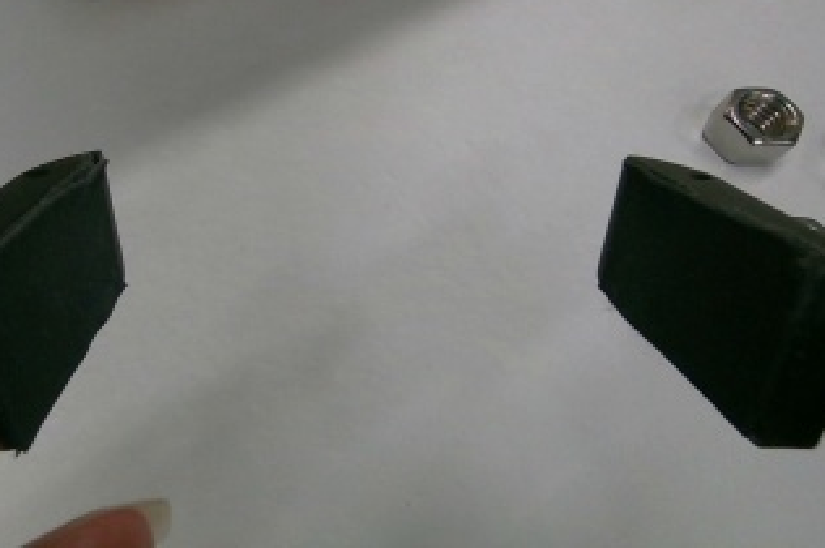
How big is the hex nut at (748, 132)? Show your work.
Real span ≈ 2.4 cm
Endpoints: (724, 157), (785, 96)
Apparent span = √((785 − 724)² + (157 − 96)²) = 86 px
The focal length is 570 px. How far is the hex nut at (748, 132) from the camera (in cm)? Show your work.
Distance from the camera = focal length × real span ÷ apparent span = 570 × 2.4 ÷ 86 = 15.9 cm
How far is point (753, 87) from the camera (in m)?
0.186
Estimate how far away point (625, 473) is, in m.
0.137
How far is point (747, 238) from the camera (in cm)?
7.0
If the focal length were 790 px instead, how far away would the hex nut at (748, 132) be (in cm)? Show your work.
Distance from the camera = focal length × real span ÷ apparent span = 790 × 2.4 ÷ 86 = 22.0 cm
